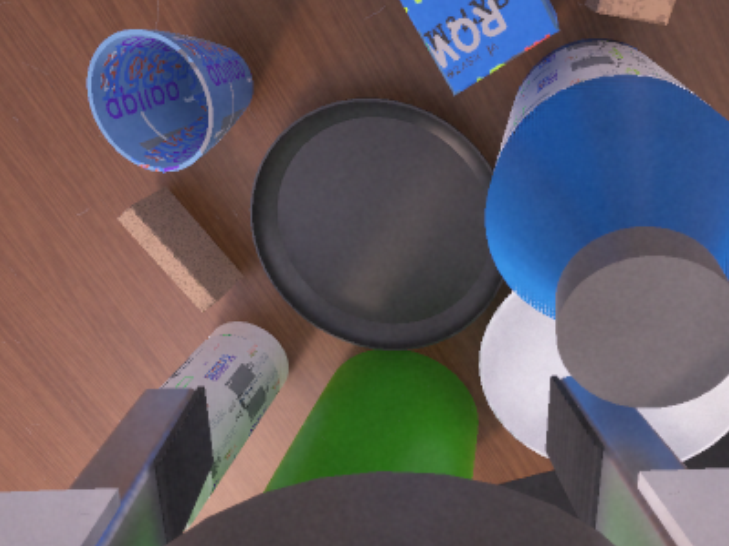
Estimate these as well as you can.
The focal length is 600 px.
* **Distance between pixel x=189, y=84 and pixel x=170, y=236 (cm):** 7.7
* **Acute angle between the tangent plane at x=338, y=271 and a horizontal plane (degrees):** 0
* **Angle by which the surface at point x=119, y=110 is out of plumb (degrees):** 8
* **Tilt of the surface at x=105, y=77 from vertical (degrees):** 6
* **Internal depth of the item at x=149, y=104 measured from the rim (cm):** 5.8
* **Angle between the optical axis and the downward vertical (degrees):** 30
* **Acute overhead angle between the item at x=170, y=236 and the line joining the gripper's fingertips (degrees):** 52
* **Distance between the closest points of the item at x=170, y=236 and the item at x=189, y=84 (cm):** 4.4
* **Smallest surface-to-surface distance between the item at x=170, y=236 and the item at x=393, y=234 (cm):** 2.3
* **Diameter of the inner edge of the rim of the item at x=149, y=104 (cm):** 5.3
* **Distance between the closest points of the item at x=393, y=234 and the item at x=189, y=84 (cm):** 1.9
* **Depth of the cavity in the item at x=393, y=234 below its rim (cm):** 1.1
